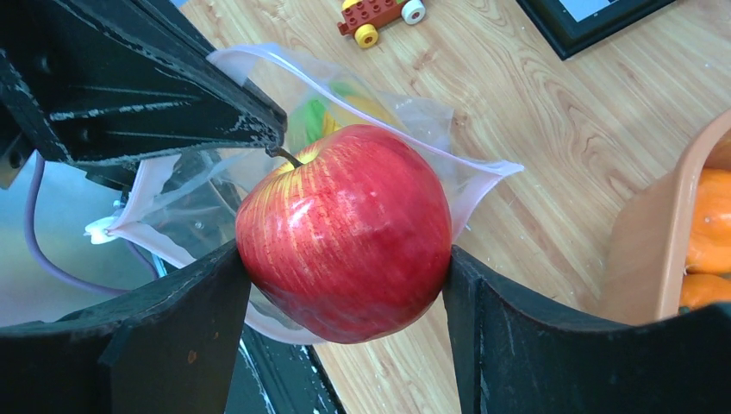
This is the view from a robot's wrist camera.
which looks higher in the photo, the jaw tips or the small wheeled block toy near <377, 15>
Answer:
The small wheeled block toy near <377, 15>
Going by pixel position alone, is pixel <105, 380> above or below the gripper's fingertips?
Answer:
Below
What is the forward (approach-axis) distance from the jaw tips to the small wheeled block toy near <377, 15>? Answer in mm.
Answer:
378mm
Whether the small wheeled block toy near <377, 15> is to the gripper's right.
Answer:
Yes
